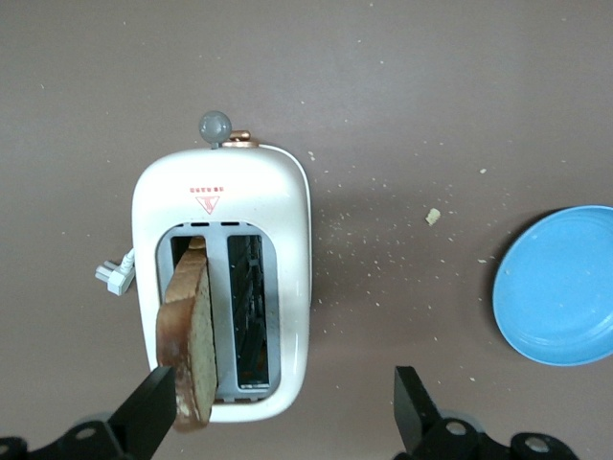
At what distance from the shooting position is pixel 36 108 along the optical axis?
39.8cm

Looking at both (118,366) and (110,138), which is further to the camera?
(118,366)

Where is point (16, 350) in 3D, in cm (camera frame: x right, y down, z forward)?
(-36.8, 14.6, 46.3)

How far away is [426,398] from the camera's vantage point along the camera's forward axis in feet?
0.402

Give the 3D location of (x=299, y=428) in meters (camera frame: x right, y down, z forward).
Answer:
(-0.014, 0.261, 0.495)

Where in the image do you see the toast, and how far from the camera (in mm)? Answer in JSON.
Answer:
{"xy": [189, 335], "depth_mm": 217}

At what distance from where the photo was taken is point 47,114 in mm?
399

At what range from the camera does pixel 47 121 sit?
401 mm

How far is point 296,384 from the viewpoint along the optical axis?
30.0 cm

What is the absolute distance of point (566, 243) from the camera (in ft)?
1.419

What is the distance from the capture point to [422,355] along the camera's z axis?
47.0 cm

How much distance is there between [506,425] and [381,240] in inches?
12.39

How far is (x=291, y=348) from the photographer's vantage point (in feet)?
0.948

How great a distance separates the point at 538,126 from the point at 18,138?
22.59 inches

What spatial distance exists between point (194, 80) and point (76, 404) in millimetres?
438

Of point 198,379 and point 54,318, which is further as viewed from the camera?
point 54,318

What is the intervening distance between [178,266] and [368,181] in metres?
0.239

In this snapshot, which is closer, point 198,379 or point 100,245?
point 198,379
